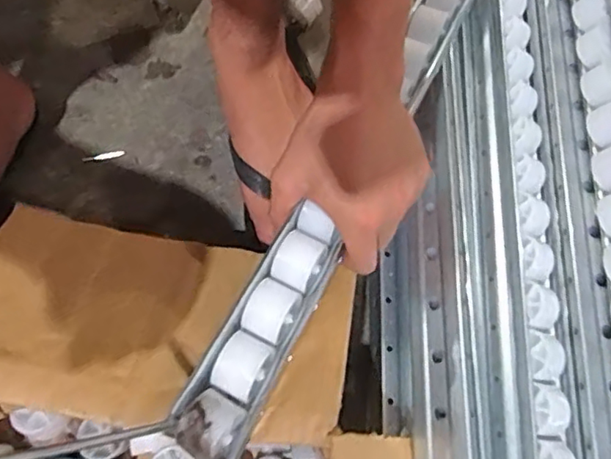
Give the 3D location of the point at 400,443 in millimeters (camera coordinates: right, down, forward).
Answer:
(65, 139, 403)

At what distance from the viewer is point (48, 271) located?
0.43 metres

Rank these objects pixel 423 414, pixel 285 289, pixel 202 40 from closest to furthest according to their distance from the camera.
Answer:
pixel 285 289, pixel 423 414, pixel 202 40

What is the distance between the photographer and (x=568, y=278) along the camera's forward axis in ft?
1.40

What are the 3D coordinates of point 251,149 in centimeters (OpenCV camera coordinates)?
(-4.5, -6.9, 48.2)

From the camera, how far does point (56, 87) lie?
56.9cm

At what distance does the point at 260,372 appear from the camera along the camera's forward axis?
360 mm

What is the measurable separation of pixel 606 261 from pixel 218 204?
322mm

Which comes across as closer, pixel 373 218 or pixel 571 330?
pixel 373 218

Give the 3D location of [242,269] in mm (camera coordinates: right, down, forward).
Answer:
(-46, 28, 445)

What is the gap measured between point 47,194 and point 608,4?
0.51 meters

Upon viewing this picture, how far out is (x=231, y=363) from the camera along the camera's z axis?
357mm

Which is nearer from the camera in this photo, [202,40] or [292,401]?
[292,401]

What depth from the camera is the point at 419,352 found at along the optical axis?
16.75 inches

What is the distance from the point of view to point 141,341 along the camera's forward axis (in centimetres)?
41.2

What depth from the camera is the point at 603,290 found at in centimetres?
41.2

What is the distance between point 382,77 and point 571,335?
0.763 feet

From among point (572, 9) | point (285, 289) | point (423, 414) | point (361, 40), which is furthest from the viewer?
point (572, 9)

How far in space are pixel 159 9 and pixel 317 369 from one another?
36.4 cm

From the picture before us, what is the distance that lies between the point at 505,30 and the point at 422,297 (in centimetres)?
26.4

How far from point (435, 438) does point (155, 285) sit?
0.22 m

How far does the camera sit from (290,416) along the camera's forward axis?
0.37 metres

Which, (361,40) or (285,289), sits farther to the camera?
(285,289)
